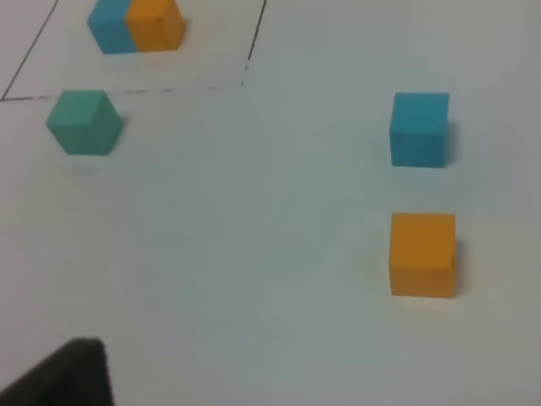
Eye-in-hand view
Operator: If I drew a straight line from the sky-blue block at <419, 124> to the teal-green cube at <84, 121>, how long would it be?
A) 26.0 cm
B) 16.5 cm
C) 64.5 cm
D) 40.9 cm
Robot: A
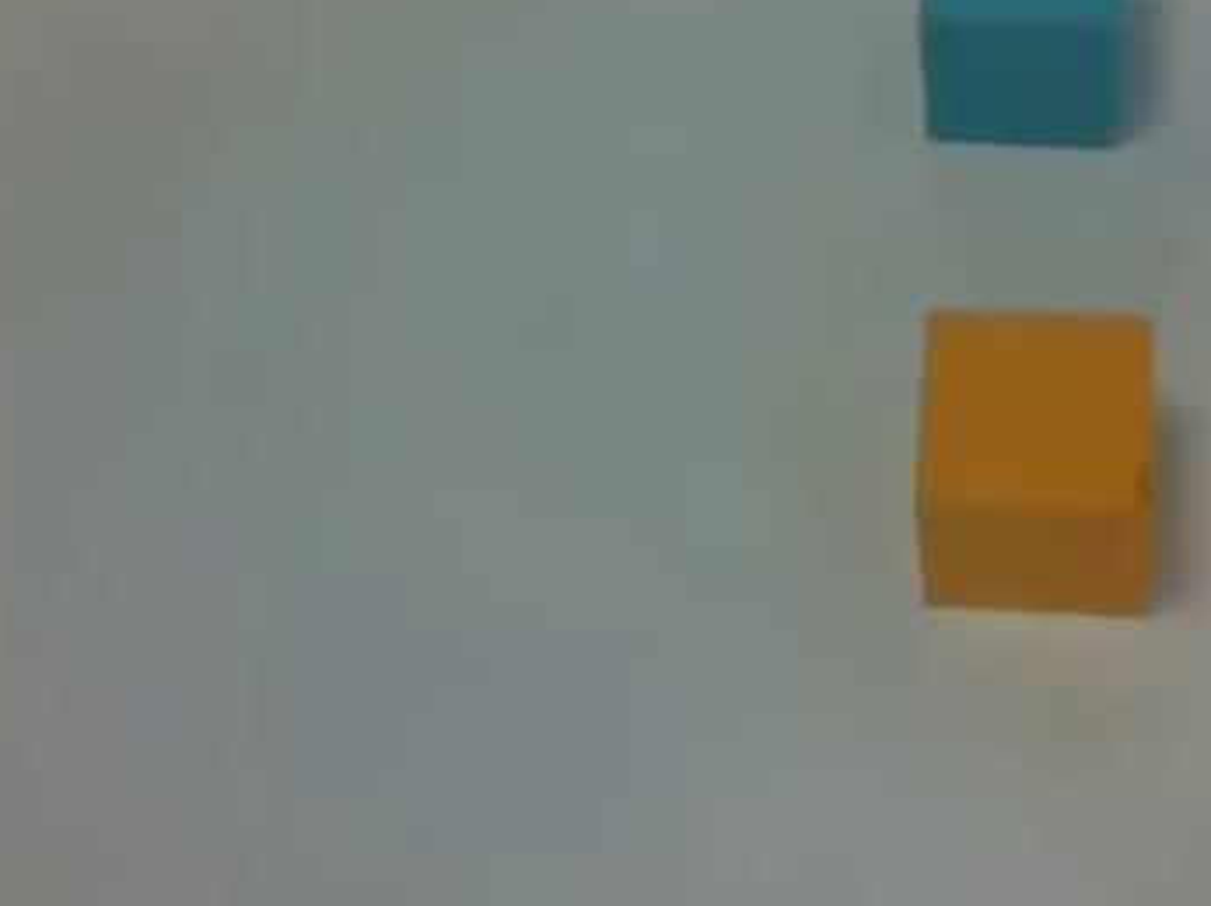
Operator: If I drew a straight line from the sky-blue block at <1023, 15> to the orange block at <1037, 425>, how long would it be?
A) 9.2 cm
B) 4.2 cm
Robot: A
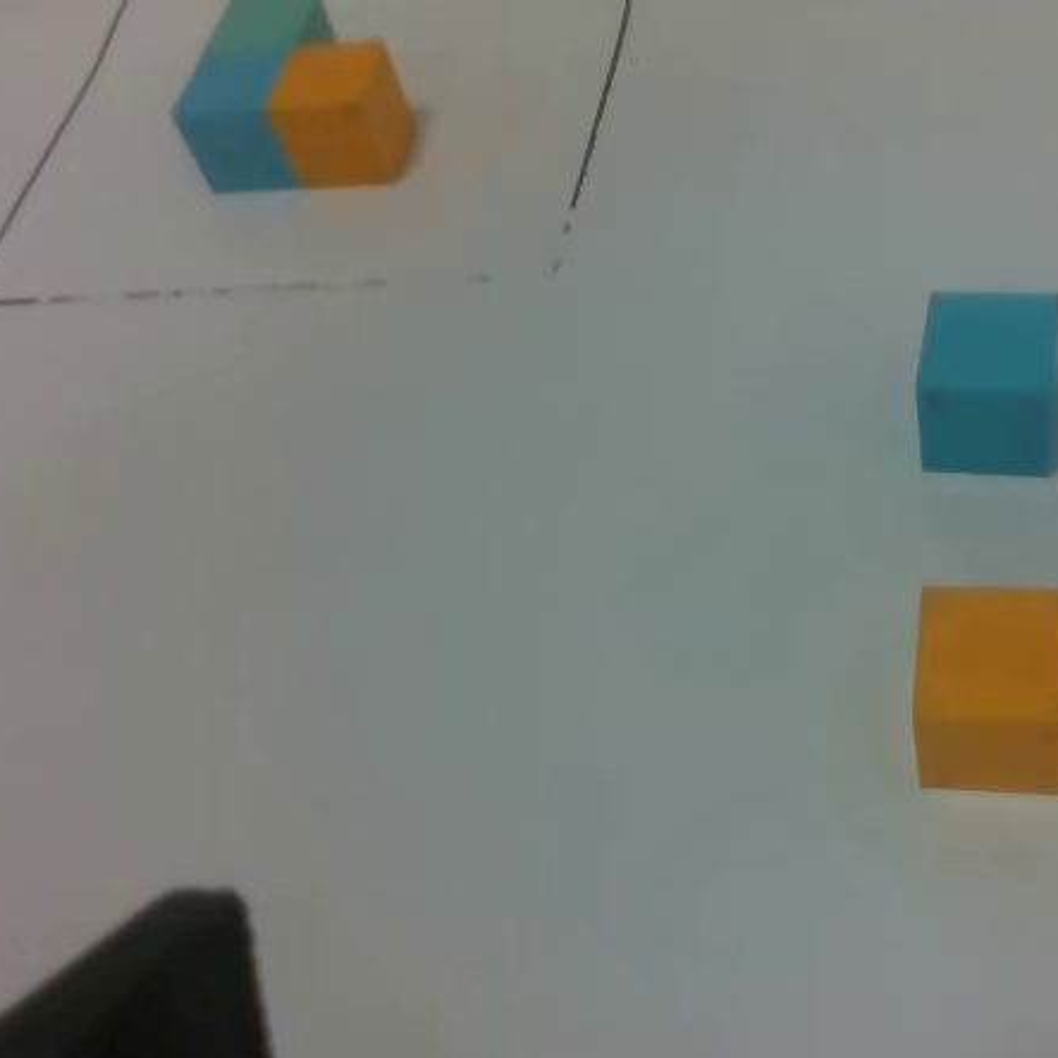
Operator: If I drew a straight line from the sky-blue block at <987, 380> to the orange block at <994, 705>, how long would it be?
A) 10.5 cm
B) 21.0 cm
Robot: A
